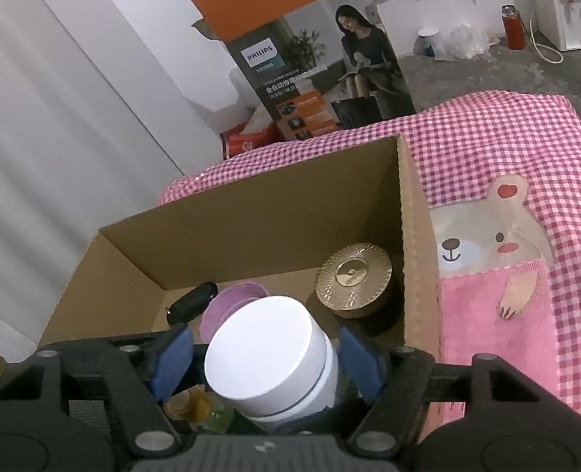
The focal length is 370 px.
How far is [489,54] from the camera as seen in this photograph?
49.09 inches

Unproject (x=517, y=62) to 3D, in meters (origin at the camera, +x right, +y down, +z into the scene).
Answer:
(0.885, -0.670, 1.135)

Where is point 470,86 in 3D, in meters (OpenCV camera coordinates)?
(0.661, -0.543, 1.170)

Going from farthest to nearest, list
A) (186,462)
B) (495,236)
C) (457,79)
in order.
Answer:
(457,79)
(495,236)
(186,462)

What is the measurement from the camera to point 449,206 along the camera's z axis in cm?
30.7

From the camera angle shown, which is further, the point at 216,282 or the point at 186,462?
the point at 216,282

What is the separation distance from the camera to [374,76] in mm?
1007

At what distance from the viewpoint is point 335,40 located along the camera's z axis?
3.100 ft

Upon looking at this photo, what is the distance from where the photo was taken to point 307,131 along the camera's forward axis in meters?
1.18

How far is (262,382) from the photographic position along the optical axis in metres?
0.12

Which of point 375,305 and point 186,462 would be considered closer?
point 186,462

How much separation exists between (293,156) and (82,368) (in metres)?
0.40

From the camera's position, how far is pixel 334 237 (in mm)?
298

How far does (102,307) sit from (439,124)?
40.3 centimetres

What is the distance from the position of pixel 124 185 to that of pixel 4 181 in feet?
1.63

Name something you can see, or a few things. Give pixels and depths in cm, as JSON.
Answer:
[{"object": "gold-lidded jar", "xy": [353, 279], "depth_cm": 25.2}, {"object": "carton", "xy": [311, 36], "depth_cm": 94.2}, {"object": "open cardboard box", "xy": [270, 223], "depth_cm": 29.9}]

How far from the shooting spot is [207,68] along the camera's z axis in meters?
1.45

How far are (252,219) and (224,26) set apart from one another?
2.850 ft
